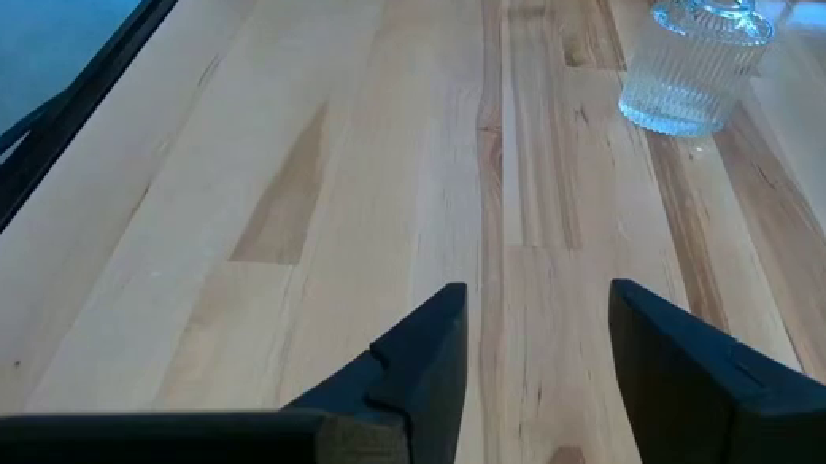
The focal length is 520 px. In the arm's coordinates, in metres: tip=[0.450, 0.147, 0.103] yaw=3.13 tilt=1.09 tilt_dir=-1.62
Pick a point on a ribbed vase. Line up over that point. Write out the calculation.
Ribbed vase: pixel (696, 58)
Going straight down, the gripper lands at: (498, 459)
Offset right in the image: about 0.105 m
Offset up in the image: about 0.193 m
Image right, in the arm's axes = (cos(yaw), sin(yaw)) = (cos(3.13), sin(3.13)) = (-1.000, 0.012)
Image up, in the arm's axes = (-sin(yaw), cos(yaw)) = (-0.012, -1.000)
Move = offset right * image right + offset up * image up = 0.105 * (-1.000, 0.012) + 0.193 * (-0.012, -1.000) = (-0.107, -0.192) m
New position = tip + move = (0.450, 0.147) + (-0.107, -0.192) = (0.343, -0.045) m
Distance to move = sqrt((-0.107)^2 + (-0.192)^2) = 0.220 m
Lined up before moving (within 0.02 m)? 0.220 >= 0.02, so no
